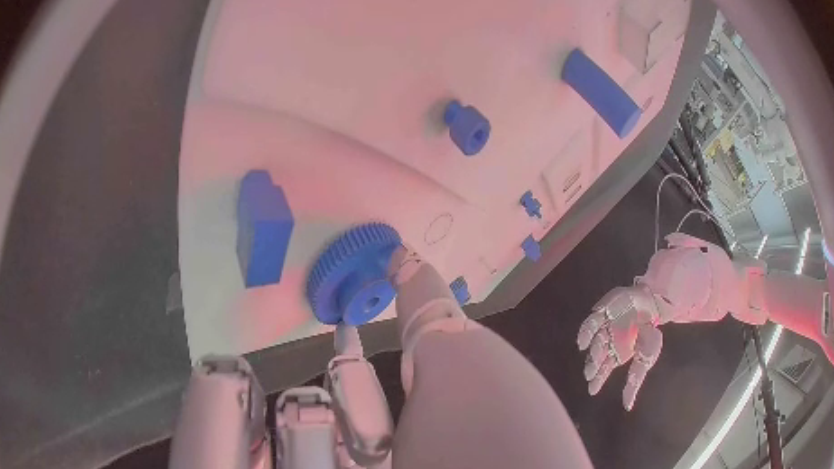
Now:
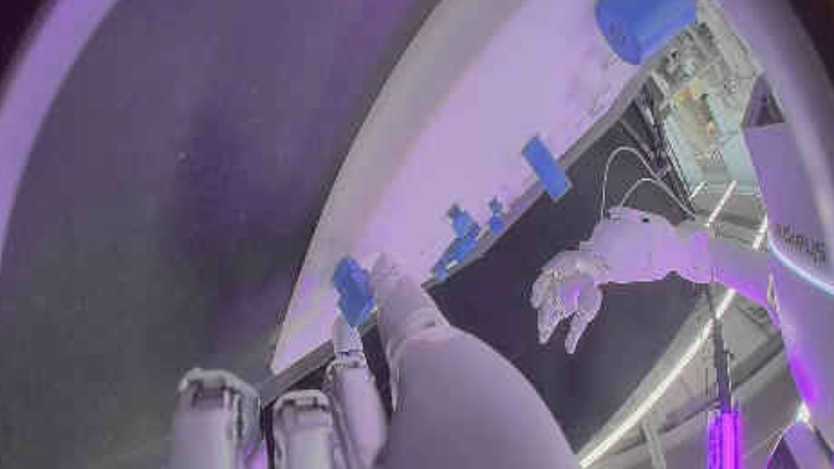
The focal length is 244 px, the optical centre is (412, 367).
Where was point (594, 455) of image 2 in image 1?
out of view
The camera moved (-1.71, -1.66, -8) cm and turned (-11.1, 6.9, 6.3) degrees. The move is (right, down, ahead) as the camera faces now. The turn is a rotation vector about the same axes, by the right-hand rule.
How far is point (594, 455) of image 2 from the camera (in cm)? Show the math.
Match in image 1: out of view, so can't triangulate
Depth by eye ≈ 209.9 cm
